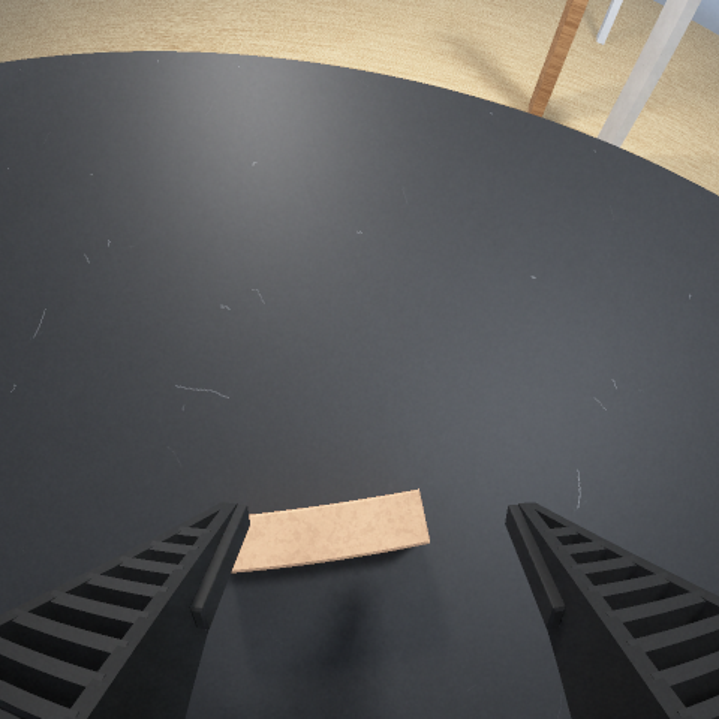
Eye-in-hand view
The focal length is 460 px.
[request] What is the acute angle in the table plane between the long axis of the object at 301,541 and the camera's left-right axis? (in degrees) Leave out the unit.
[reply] 9
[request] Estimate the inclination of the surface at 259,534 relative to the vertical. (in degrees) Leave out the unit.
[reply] 90
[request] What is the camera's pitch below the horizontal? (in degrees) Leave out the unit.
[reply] 66
